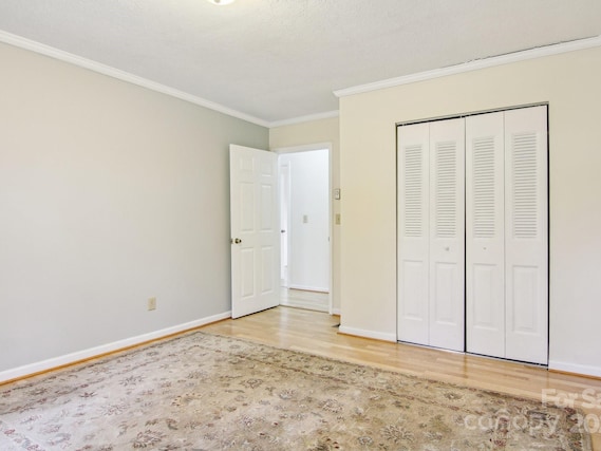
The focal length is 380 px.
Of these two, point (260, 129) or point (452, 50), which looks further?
point (260, 129)

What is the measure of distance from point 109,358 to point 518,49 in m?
4.12

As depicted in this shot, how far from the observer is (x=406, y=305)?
3502 mm

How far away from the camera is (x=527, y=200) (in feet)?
9.57

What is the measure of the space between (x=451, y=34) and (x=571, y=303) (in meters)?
2.17

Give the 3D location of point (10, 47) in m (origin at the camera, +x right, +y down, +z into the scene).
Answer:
(-2.09, -1.29, 2.77)

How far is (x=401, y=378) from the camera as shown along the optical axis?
106 inches

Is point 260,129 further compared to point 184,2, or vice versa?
point 260,129

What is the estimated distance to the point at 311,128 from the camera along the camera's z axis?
4.88 metres

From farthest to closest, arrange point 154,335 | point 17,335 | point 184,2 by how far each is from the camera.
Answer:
point 154,335, point 17,335, point 184,2

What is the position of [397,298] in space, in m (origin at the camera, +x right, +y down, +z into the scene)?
(0.93, 0.69, 3.54)

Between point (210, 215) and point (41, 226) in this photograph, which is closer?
point (41, 226)

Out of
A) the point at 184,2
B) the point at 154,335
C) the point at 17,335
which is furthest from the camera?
the point at 154,335

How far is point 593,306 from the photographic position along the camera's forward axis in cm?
266

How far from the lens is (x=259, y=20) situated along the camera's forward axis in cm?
249

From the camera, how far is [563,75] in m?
2.77

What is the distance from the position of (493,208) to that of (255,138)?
3.11 m

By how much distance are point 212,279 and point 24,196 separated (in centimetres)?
203

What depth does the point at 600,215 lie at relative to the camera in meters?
2.64

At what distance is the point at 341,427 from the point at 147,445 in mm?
1021

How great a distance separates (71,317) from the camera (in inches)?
122

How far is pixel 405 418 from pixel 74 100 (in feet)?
11.2

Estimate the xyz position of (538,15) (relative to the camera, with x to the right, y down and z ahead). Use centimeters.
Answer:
(154, -136, 238)
